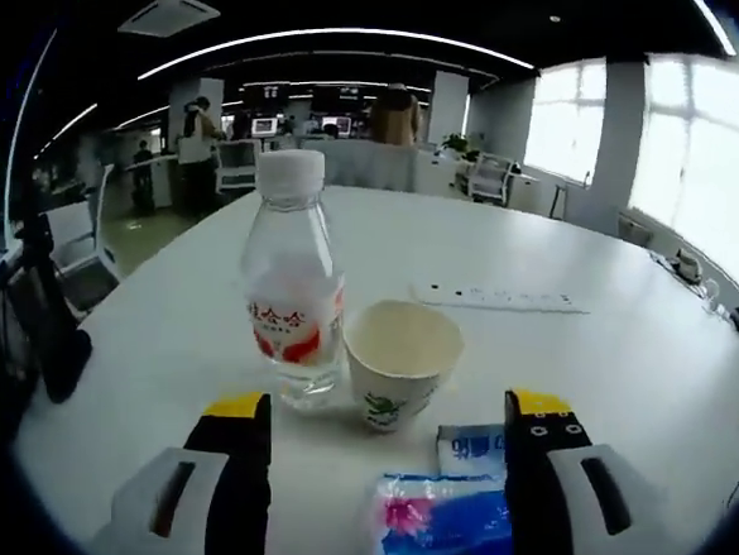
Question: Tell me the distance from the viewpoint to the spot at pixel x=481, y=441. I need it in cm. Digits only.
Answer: 14.8

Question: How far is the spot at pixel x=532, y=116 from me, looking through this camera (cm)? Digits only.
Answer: 316.6

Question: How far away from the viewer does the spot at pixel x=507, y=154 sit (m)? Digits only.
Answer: 4.052

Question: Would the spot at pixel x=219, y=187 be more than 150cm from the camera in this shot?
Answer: Yep

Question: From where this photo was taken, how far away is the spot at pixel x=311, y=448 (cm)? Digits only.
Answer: 15.8

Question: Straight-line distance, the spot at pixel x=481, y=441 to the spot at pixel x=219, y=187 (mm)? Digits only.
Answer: 2890

